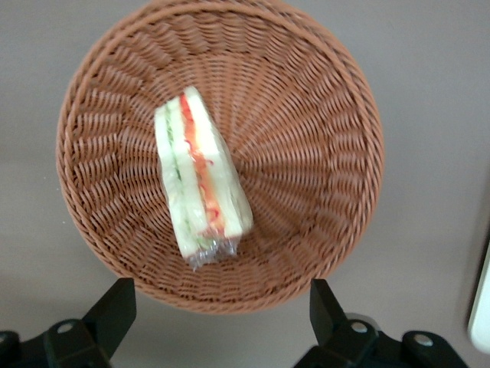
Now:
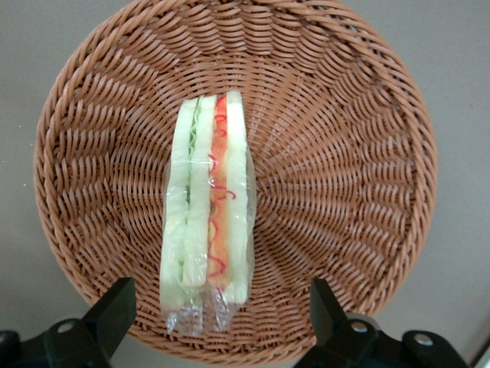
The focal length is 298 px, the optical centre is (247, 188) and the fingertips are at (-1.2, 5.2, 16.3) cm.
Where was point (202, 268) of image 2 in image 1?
[202, 219]
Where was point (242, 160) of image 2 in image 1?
[210, 135]
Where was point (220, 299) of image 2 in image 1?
[222, 236]
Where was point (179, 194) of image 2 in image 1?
[171, 175]
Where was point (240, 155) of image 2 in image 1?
[207, 132]
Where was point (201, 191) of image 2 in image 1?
[187, 167]
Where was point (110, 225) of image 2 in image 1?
[137, 228]
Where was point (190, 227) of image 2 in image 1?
[186, 195]
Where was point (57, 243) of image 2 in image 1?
[101, 252]
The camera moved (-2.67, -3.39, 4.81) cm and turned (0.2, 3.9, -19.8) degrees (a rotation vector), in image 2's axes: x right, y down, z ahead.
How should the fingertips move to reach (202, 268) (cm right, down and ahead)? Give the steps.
Same point in image 1: (202, 219)
Lens distortion: small
Without the rotation = (202, 219) rotated by (-0.2, -3.9, 19.8) degrees = (173, 200)
Shift in y = 200 - 268 = -68 px
Pixels from centre = 200 - 188 = 12 px
Depth = (focal length * move down - pixels from centre * move ahead) / shift = (298 * (-3.39) - 12 * 4.81) / (-68) = (-1010.22 - 57.72) / (-68) = -1067.94 / (-68) = 15.7 cm
Right of the camera = (x - centre x) * depth / focal length = (202 - 247) * 15.7 / 298 = -2.4 cm
Down from the camera = (y - centre y) * depth / focal length = (268 - 188) * 15.7 / 298 = 4.2 cm
Offset = (right, down, depth) - fingertips = (-2.4, 4.2, 15.7) - (-1.2, 5.2, 16.3) = (-1.2, -1.0, -0.6) cm
Between the fingers? maybe
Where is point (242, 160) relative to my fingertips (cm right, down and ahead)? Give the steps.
Same point in image 1: (210, 135)
Lens distortion: small
Without the rotation = (210, 135) rotated by (-0.2, -3.9, 19.8) degrees = (210, 123)
Shift in y = 123 - 160 = -37 px
Pixels from centre = 123 - 188 = -65 px
Depth = (focal length * move down - pixels from centre * move ahead) / shift = (298 * (-3.39) - (-65) * 4.81) / (-37) = (-1010.22 - (-312.65)) / (-37) = -697.57 / (-37) = 18.9 cm
Right of the camera = (x - centre x) * depth / focal length = (242 - 247) * 18.9 / 298 = -0.3 cm
Down from the camera = (y - centre y) * depth / focal length = (160 - 188) * 18.9 / 298 = -1.8 cm
Offset = (right, down, depth) - fingertips = (-0.3, -1.8, 18.9) - (-1.2, 5.2, 16.3) = (0.9, -7.0, 2.6) cm
Between the fingers? no
